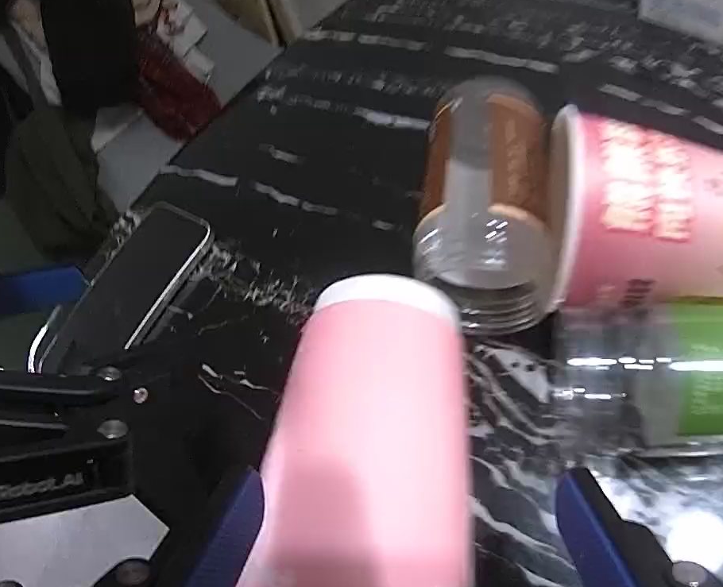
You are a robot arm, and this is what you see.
Give the depth of the spot at x=240, y=279 relative to the camera. 27.8 centimetres
Find the distance between the spot at x=489, y=412 and the spot at x=522, y=465. 2.8 centimetres
Tell me the distance from the viewpoint to the spot at x=204, y=554. 8.1 centimetres
Which is closer to where the photo was taken from, the spot at x=478, y=62 or the spot at x=489, y=412? The spot at x=489, y=412
If I'm looking through this camera, how far away is the spot at x=128, y=120? 79.8 centimetres
